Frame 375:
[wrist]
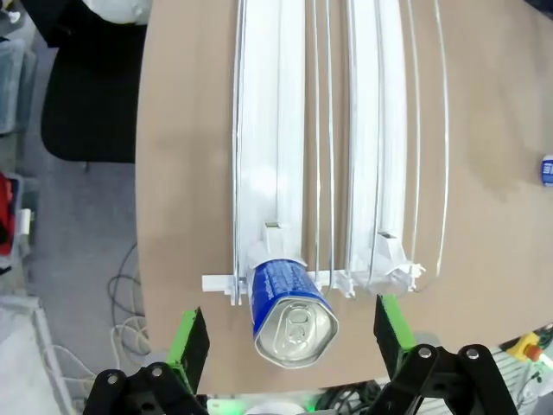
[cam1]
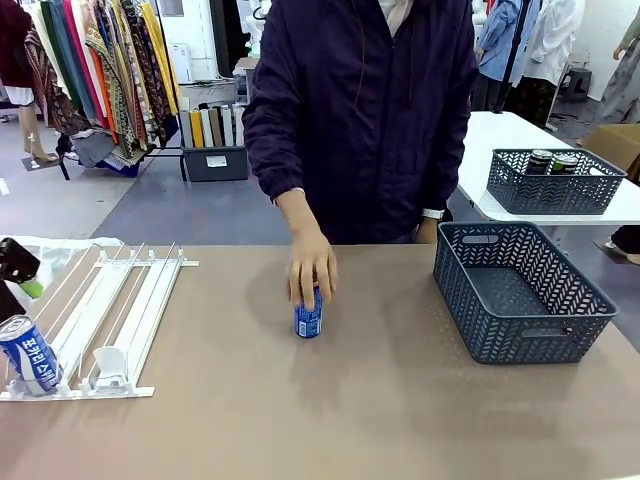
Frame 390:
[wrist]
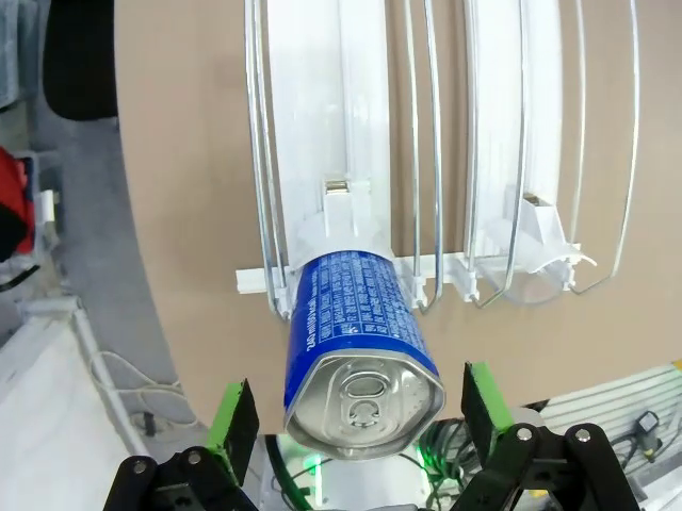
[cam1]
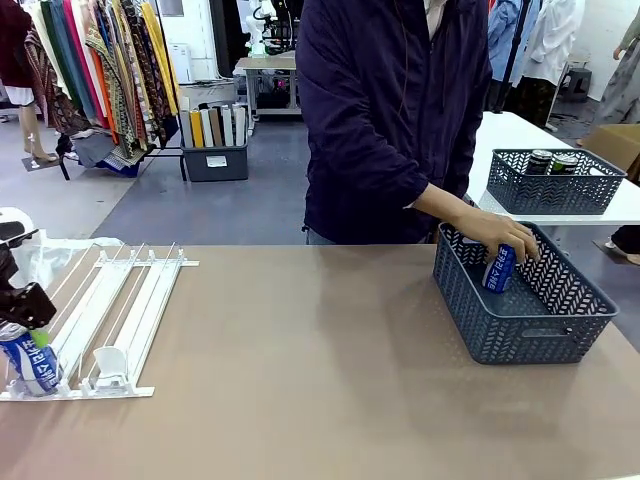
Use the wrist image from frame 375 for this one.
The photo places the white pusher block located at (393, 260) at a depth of 10.9 in.
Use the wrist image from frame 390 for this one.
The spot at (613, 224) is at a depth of 10.0 in.
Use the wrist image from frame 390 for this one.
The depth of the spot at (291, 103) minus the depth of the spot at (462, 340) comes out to -3.4 in.
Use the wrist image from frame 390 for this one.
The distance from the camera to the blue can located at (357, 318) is 4.8 in.
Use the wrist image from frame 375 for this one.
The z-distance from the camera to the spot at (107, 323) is 46.5 in.
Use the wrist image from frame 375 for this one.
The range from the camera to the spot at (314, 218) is 12.5 in.
